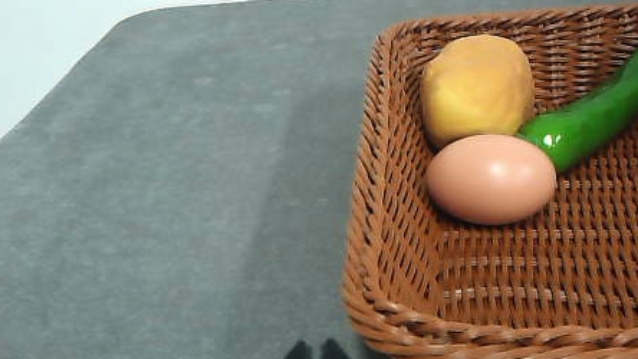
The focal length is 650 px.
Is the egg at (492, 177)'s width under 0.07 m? yes
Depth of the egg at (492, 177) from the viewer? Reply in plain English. It's 0.298 m away.
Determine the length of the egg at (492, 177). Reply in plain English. Roughly 0.059 m.
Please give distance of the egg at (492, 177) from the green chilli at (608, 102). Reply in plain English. Best guess: 0.101 m.
